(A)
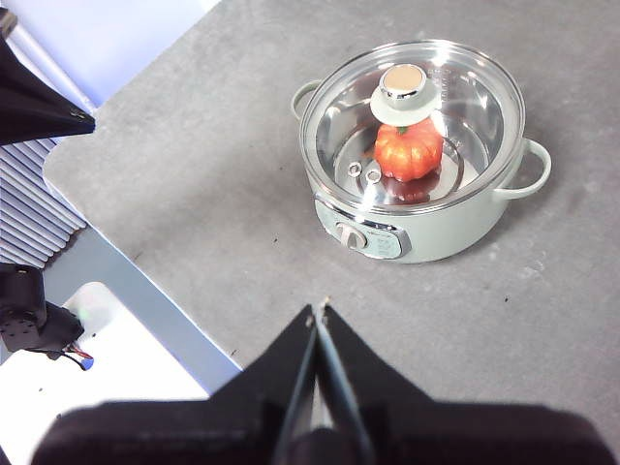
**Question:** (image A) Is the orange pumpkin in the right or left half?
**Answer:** right

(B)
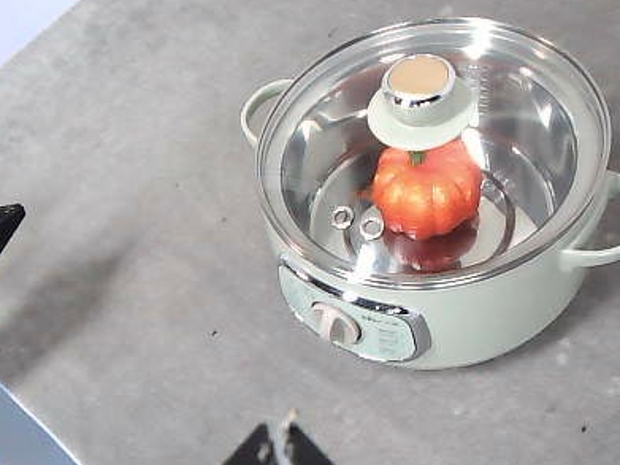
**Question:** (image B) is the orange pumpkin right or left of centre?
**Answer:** right

